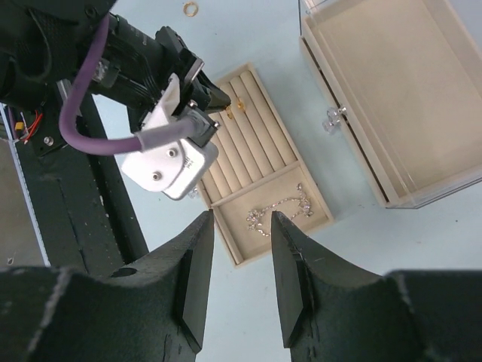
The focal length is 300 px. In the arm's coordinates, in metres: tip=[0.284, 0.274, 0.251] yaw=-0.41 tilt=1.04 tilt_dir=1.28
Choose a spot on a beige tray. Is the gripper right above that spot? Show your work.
Beige tray: at (279, 177)
Spot straight below the gripper: (281, 220)
Gap right in the image ≈ -0.002 m
Gap up in the image ≈ 0.054 m
Image right, in the arm's axes = (cos(yaw), sin(yaw)) = (cos(-0.41), sin(-0.41)) = (0.917, -0.399)
Image up, in the arm's axes = (-sin(yaw), cos(yaw)) = (0.399, 0.917)
Move = gap right × image right + gap up × image up = -0.002 × (0.917, -0.399) + 0.054 × (0.399, 0.917) = (0.020, 0.050) m
Goal = tip + move = (0.284, 0.274) + (0.020, 0.050) = (0.304, 0.324) m
Length of the move = √(0.020² + 0.050²) = 0.054 m
Lined up (within 0.02 m)? 0.054 ≥ 0.02, so no
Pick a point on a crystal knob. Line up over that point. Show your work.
Crystal knob: at (335, 115)
Spot straight below the gripper: (281, 220)
Gap right in the image ≈ 0.065 m
Gap up in the image ≈ 0.111 m
Image right, in the arm's axes = (cos(yaw), sin(yaw)) = (cos(-0.41), sin(-0.41)) = (0.917, -0.399)
Image up, in the arm's axes = (-sin(yaw), cos(yaw)) = (0.399, 0.917)
Move = gap right × image right + gap up × image up = 0.065 × (0.917, -0.399) + 0.111 × (0.399, 0.917) = (0.104, 0.076) m
Goal = tip + move = (0.284, 0.274) + (0.104, 0.076) = (0.388, 0.350) m
Length of the move = √(0.104² + 0.076²) = 0.129 m
Lined up before the move (within 0.02 m)? 0.129 ≥ 0.02, so no
